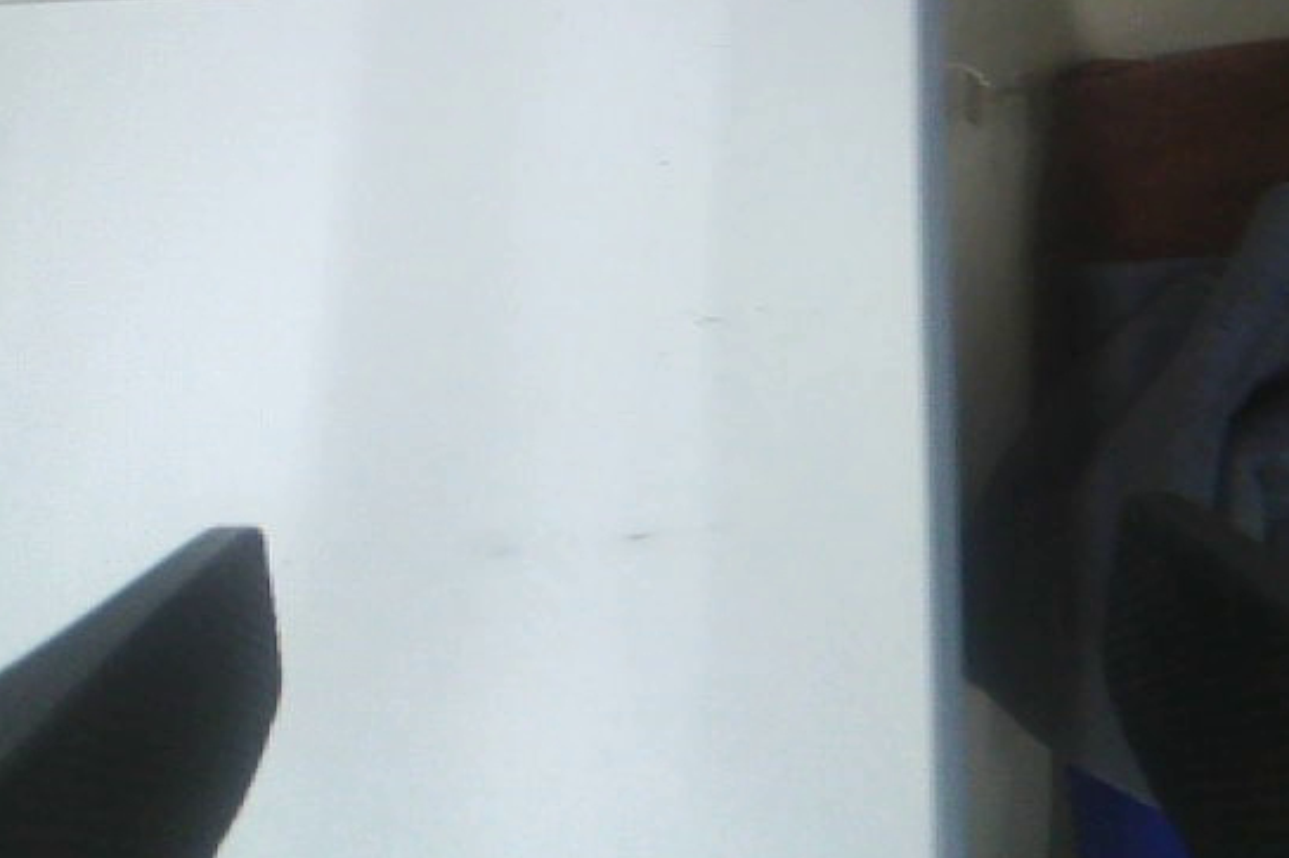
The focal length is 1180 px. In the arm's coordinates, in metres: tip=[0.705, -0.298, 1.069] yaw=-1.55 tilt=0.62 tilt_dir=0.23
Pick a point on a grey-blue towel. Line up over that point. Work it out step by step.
Grey-blue towel: pixel (1252, 393)
Going straight down, the gripper lands at: (782, 586)
Gap right in the image ≈ 0.153 m
Gap up in the image ≈ 0.062 m
Image right, in the arm's axes = (cos(yaw), sin(yaw)) = (cos(-1.55), sin(-1.55)) = (0.021, -1.000)
Image up, in the arm's axes = (-sin(yaw), cos(yaw)) = (1.000, 0.021)
Move = gap right · image right + gap up · image up = 0.153 · (0.021, -1.000) + 0.062 · (1.000, 0.021) = (0.065, -0.152) m
New position = tip + move = (0.705, -0.298) + (0.065, -0.152) = (0.770, -0.450) m
Distance to move = √(0.065² + (-0.152)²) = 0.165 m
Lined up already (within 0.02 m)? 0.165 ≥ 0.02, so no
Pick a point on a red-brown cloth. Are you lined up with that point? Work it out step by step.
Red-brown cloth: pixel (1242, 145)
Going straight down, the gripper lands at: (782, 586)
Gap right in the image ≈ 0.164 m
Gap up in the image ≈ 0.153 m
Image right, in the arm's axes = (cos(yaw), sin(yaw)) = (cos(-1.55), sin(-1.55)) = (0.021, -1.000)
Image up, in the arm's axes = (-sin(yaw), cos(yaw)) = (1.000, 0.021)
Move = gap right · image right + gap up · image up = 0.164 · (0.021, -1.000) + 0.153 · (1.000, 0.021) = (0.156, -0.161) m
New position = tip + move = (0.705, -0.298) + (0.156, -0.161) = (0.861, -0.459) m
Distance to move = √(0.156² + (-0.161)²) = 0.224 m
Lined up (within 0.02 m)? 0.224 ≥ 0.02, so no
